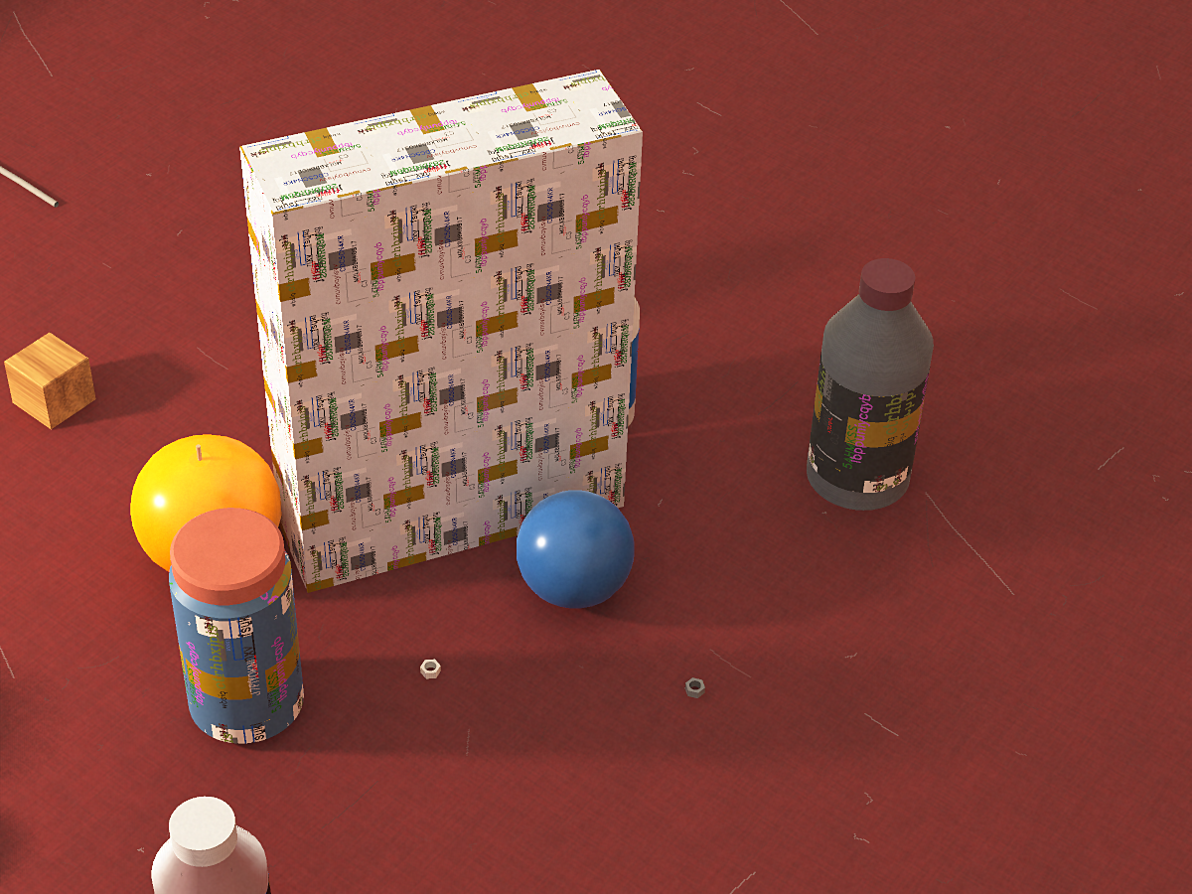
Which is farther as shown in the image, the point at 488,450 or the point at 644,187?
the point at 644,187

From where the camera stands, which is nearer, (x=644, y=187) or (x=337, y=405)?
(x=337, y=405)

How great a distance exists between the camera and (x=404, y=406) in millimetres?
1223

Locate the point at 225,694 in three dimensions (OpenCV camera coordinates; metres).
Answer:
(-0.192, 0.129, 1.182)

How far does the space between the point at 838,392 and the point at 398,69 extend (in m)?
0.52

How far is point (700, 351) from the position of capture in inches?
57.09

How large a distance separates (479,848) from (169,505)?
0.26m

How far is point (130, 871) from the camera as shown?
1157 mm

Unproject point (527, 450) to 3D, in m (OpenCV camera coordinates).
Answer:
(-0.038, 0.002, 1.284)

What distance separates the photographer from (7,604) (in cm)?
128.3

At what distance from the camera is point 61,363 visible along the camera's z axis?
137.4cm

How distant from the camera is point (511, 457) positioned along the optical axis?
1283 millimetres

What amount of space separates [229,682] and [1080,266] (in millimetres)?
665

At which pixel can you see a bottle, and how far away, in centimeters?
(870,392), 128.7 centimeters

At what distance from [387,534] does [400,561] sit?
0.03 metres

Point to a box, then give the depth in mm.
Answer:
(444, 319), 1191 mm

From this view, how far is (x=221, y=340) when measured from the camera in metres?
1.45

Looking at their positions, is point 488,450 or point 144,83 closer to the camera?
point 488,450

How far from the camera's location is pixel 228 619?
3.738 feet
